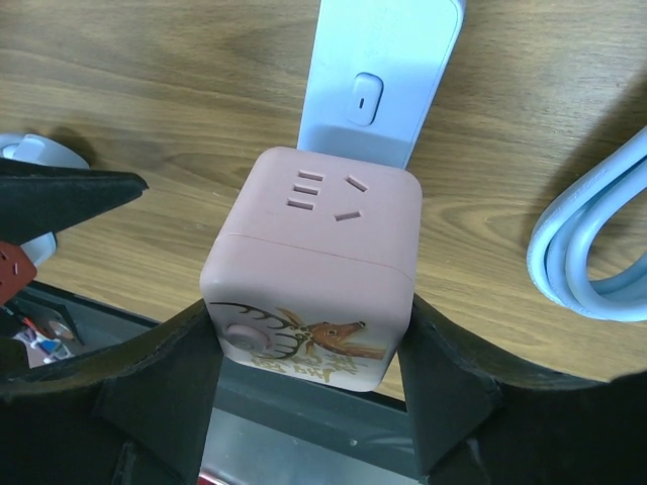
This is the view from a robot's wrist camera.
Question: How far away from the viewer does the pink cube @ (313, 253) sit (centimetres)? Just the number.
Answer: 10.5

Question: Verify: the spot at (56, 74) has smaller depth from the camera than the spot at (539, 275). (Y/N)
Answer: N

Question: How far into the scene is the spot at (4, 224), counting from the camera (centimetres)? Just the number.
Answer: 18.5

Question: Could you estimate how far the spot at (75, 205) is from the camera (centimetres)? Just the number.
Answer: 19.3

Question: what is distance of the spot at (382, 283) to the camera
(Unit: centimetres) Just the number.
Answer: 10.1

